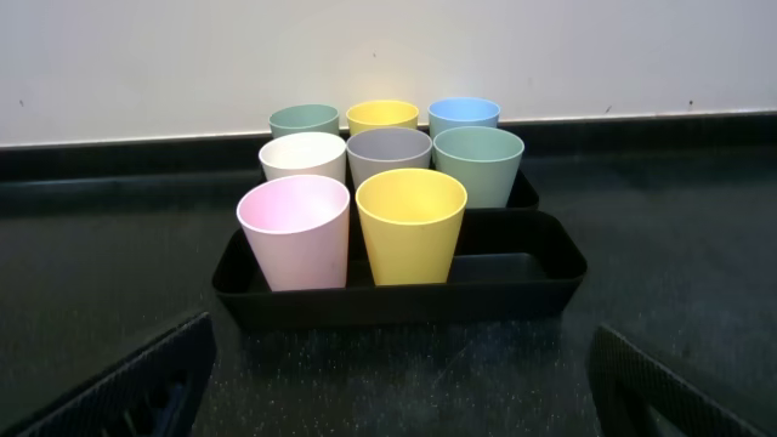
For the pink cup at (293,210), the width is 6.5 cm.
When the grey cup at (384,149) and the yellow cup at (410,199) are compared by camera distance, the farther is the grey cup.
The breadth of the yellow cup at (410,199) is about 6.3 cm.
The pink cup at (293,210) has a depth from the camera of 30.6 cm.
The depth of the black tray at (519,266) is 32.7 cm.
